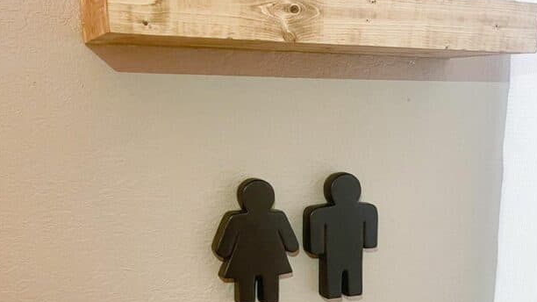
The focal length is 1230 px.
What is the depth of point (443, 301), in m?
1.880
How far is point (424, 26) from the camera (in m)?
1.579
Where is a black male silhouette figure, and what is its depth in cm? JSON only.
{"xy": [340, 235], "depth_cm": 175.0}
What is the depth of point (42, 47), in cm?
157.6
